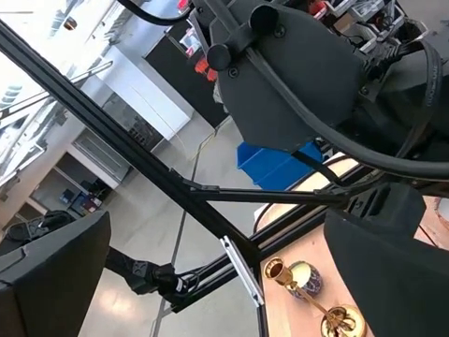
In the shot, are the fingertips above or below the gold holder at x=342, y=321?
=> above
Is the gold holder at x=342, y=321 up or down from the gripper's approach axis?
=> down
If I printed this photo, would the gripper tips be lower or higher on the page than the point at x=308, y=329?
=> higher
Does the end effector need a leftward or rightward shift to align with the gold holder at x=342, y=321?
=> right
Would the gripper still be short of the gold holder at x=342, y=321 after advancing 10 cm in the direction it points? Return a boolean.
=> true
